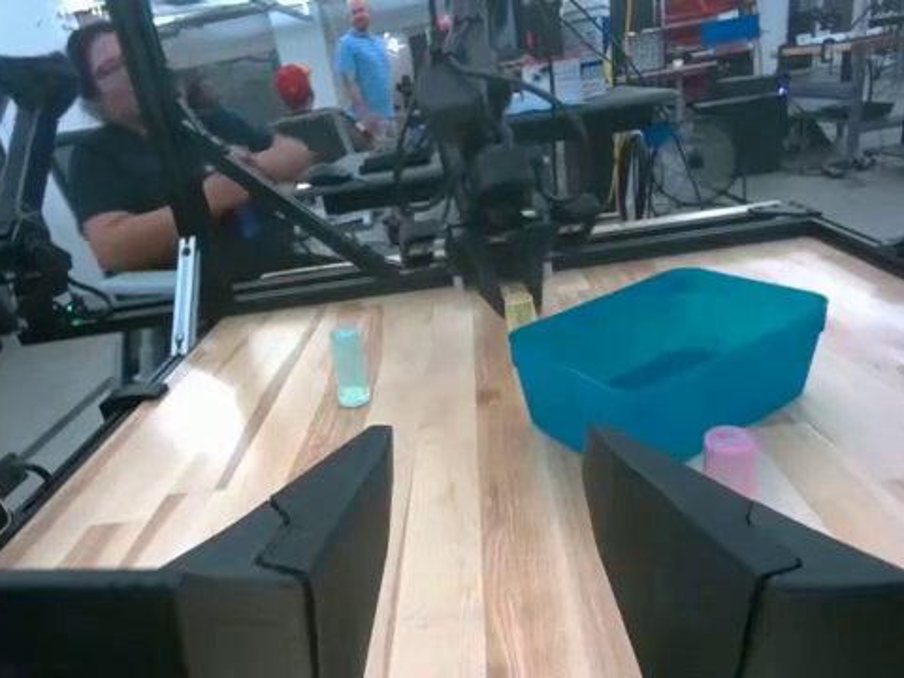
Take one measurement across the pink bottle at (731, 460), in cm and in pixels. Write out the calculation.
Physical size ≈ 2.3 cm
Endpoints: (703, 459), (755, 462)
Size in the image = √((755 − 703)² + (462 − 459)²) = 52 px
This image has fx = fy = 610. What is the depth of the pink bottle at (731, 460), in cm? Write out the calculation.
Distance = focal length × physical size ÷ size in the image = 610 × 2.3 ÷ 52 = 27.0 cm
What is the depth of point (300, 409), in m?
0.52
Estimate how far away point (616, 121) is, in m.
1.20
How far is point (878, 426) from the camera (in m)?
0.37
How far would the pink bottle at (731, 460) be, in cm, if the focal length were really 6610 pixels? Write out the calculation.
Distance = focal length × physical size ÷ size in the image = 6610 × 2.3 ÷ 52 = 292.4 cm
